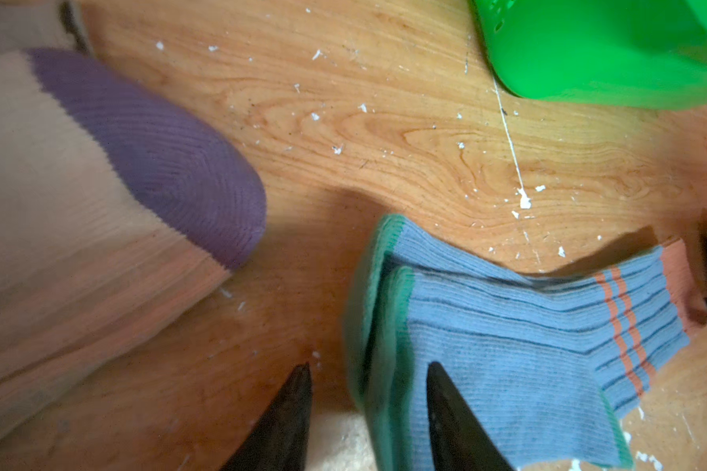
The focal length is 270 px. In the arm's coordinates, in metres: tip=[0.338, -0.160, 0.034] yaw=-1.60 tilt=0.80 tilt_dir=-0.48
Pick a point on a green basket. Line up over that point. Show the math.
Green basket: at (631, 50)
Going straight down, the gripper lands at: (347, 365)
Offset right in the picture ≈ 0.119 m
Offset up in the picture ≈ 0.133 m
Picture right, in the arm's axes = (cos(yaw), sin(yaw)) = (cos(-1.60), sin(-1.60)) = (-0.029, -1.000)
Picture up, in the arm's axes = (-sin(yaw), cos(yaw)) = (1.000, -0.029)
Move = offset right × picture right + offset up × picture up = 0.119 × (-0.029, -1.000) + 0.133 × (1.000, -0.029) = (0.130, -0.123) m
Target = tip + move = (0.338, -0.160) + (0.130, -0.123) = (0.468, -0.283) m
Distance to move = √(0.130² + (-0.123)²) = 0.179 m
Already lined up (within 0.02 m)? 0.179 ≥ 0.02, so no
